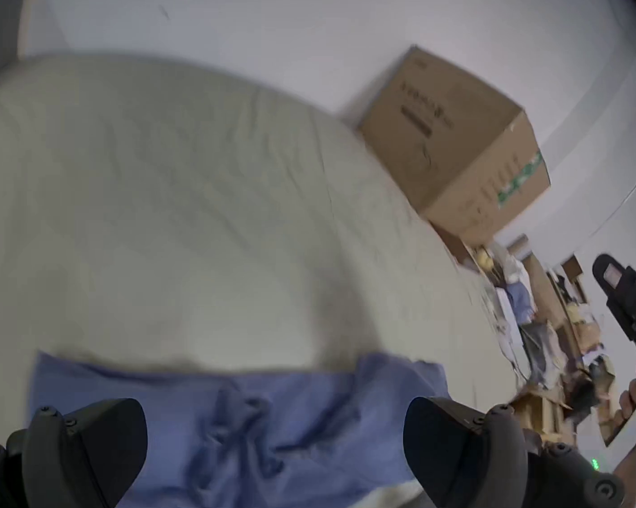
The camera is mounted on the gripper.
the spot at pixel (109, 208) distance from viewpoint (m) = 0.220
direct distance the spot at pixel (374, 208)–the spot at pixel (98, 127) (m) = 0.583
farther target (the spot at pixel (98, 127), the spot at pixel (464, 386)) = spot at pixel (464, 386)
the spot at pixel (104, 296) depth (from camera) (m) = 0.172
the spot at pixel (464, 386)–the spot at pixel (345, 269) distance (m) = 0.339
the spot at pixel (275, 301) z-depth (m) = 0.280
